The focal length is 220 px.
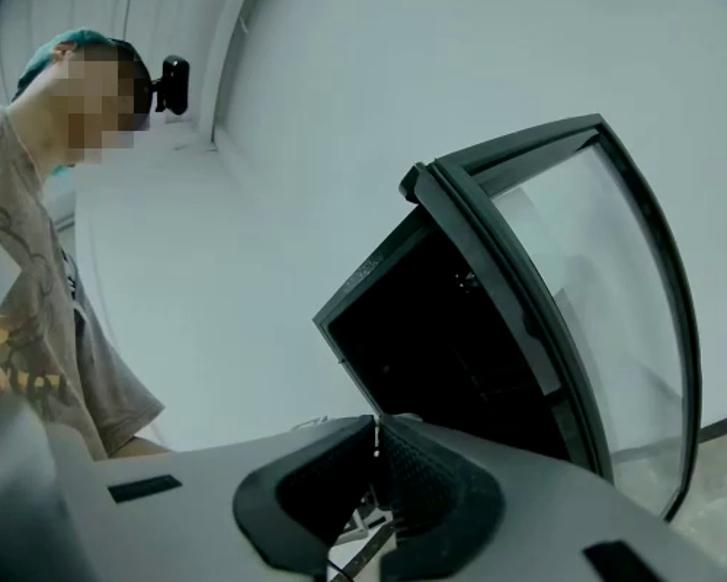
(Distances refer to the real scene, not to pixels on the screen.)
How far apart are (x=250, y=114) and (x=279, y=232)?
71.2 centimetres

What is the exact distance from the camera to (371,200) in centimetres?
70.3

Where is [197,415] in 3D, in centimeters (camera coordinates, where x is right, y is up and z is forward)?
(-65.2, -46.9, 66.9)

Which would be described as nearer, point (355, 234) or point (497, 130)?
point (497, 130)

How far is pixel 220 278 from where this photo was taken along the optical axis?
95.3cm

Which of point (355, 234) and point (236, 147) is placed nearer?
point (355, 234)

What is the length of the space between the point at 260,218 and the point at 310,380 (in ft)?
2.95

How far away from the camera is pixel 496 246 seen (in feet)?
0.45

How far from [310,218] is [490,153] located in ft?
2.84

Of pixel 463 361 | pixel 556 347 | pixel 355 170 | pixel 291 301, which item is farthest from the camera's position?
pixel 291 301

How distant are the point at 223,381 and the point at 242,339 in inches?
7.66

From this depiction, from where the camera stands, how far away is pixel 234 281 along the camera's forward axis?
982mm

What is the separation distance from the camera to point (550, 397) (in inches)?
6.11

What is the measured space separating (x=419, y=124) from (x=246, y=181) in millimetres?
1071

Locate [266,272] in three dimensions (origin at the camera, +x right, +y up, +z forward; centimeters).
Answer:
(-49.4, 9.5, 108.1)

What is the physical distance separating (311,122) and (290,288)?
2.496 ft

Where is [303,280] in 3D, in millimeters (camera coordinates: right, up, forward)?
(-297, 54, 1068)

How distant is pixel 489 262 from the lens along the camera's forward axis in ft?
0.48

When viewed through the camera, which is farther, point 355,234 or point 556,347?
point 355,234

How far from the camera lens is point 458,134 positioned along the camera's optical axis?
0.47 m

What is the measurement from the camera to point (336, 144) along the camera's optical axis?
71.4 cm

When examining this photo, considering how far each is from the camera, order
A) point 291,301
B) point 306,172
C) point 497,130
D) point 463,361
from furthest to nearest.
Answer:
point 291,301 → point 306,172 → point 463,361 → point 497,130

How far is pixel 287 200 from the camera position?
3.194 ft
